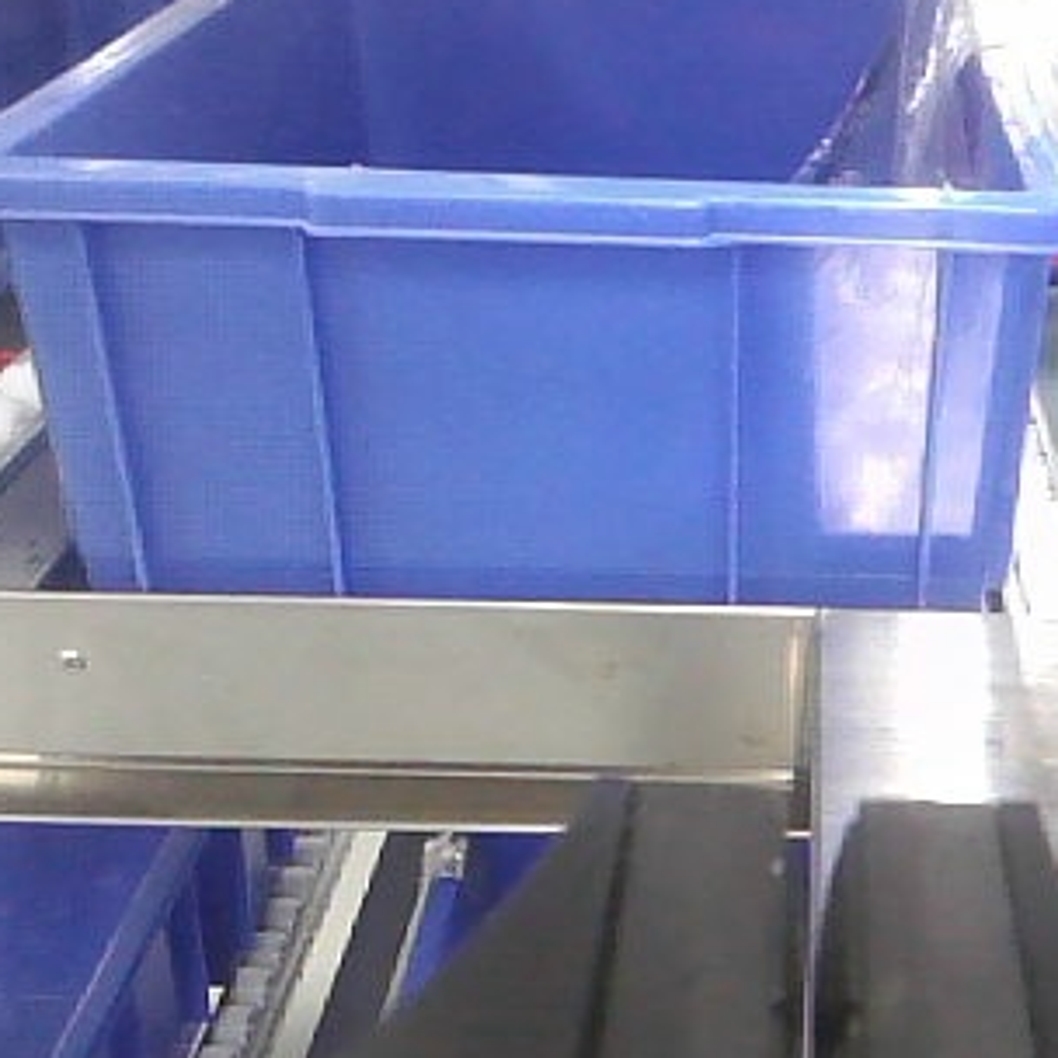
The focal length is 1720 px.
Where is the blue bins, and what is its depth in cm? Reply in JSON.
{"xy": [506, 349], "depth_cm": 54.5}
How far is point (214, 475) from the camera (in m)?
0.571
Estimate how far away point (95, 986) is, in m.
1.003
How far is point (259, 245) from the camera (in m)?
0.525
